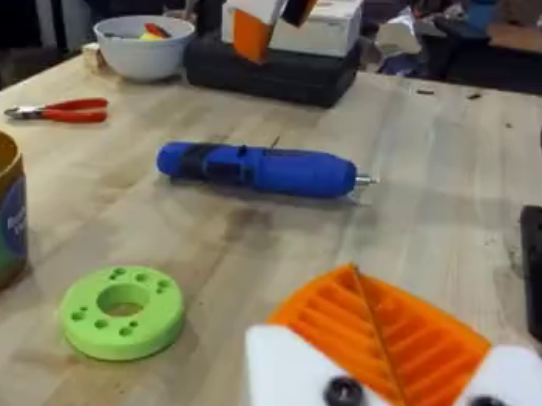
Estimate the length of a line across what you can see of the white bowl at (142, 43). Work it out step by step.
Actual size ~ 12.5 cm
Edge pixels: (99, 48), (184, 48)
Apparent size = 184 - 99 = 85 px
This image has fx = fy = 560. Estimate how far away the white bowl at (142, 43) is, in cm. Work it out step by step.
Distance = focal length * actual size / apparent size = 560 * 12.5 / 85 = 82.4 cm
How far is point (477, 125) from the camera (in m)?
0.749
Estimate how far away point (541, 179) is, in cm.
62.8
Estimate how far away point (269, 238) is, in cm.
51.8
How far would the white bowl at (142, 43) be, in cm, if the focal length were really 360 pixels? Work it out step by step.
Distance = focal length * actual size / apparent size = 360 * 12.5 / 85 = 52.9 cm
